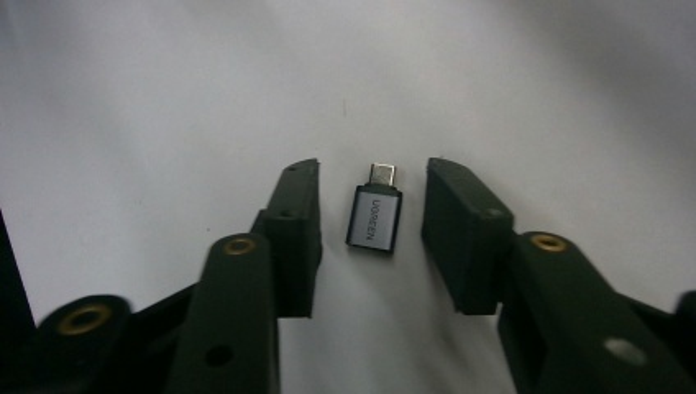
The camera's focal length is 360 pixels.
1. what depth is the small grey USB adapter located at (375, 212) at
Round it. Don't use digits.
Eleven centimetres
2. Give an estimate of the overall length of the small grey USB adapter located at (375, 212). Round it. Don't use digits.
Three centimetres
3. Would a ruler show the small grey USB adapter located at (375, 212) as wider than 3 centimetres? True or false?
False
